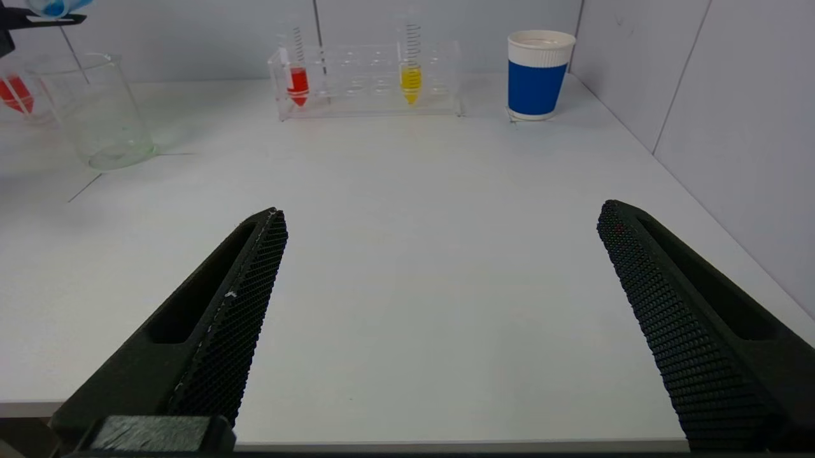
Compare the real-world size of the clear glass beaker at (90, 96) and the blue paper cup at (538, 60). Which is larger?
clear glass beaker
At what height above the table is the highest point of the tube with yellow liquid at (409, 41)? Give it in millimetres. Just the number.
103
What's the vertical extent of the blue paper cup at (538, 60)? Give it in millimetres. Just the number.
88
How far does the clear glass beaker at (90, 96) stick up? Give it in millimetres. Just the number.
101
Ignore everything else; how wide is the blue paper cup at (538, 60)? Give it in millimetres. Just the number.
61
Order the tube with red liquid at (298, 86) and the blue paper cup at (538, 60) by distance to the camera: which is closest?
blue paper cup
